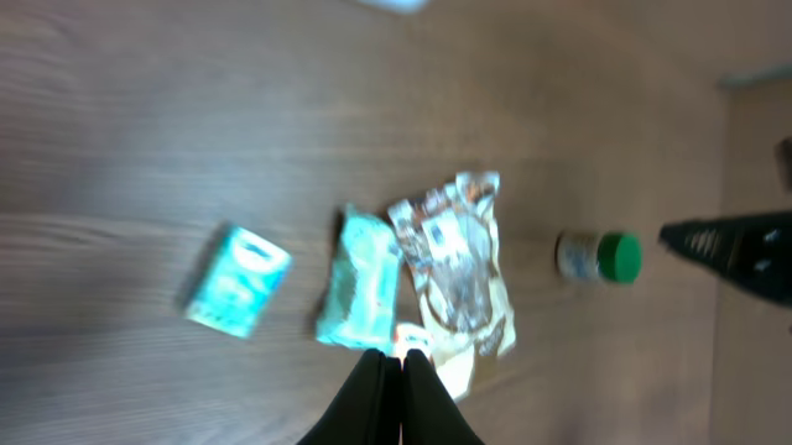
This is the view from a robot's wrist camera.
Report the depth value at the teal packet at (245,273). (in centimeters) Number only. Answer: 29.7
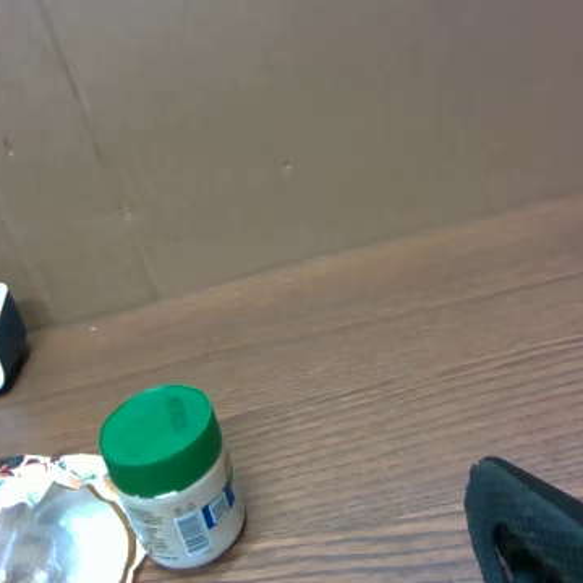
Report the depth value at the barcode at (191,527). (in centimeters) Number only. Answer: 28.1
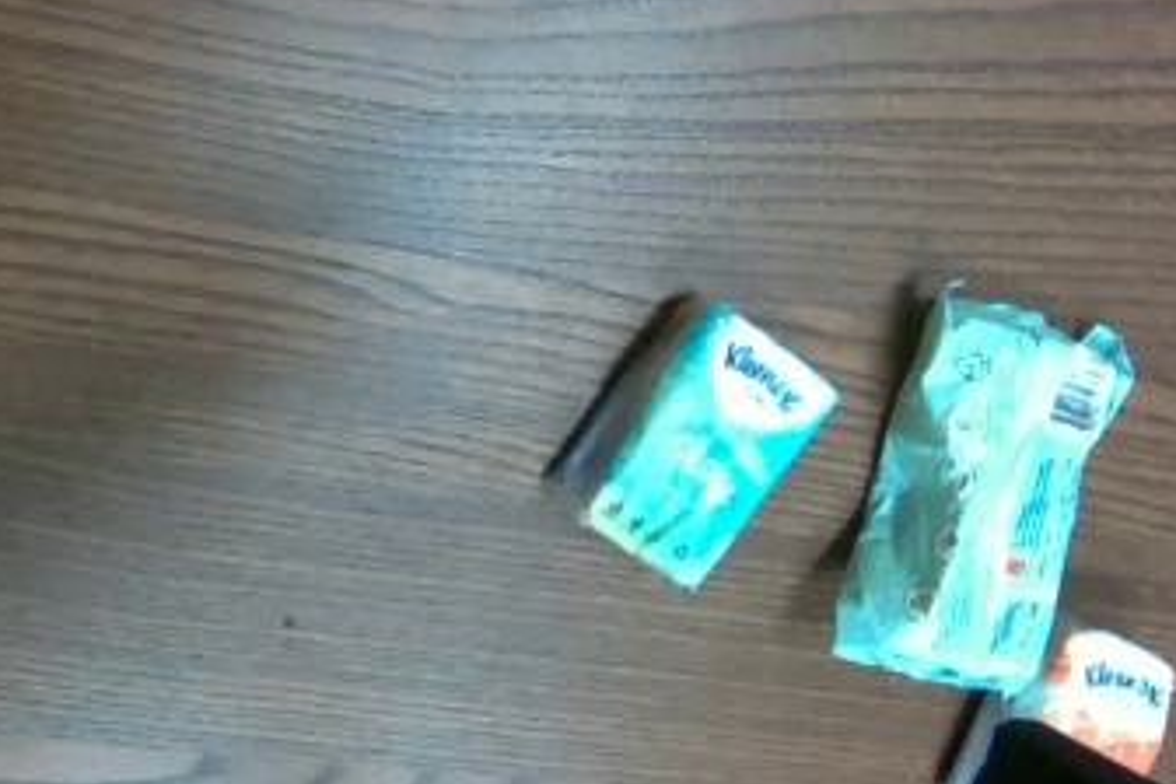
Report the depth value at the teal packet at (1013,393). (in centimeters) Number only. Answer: 34.3
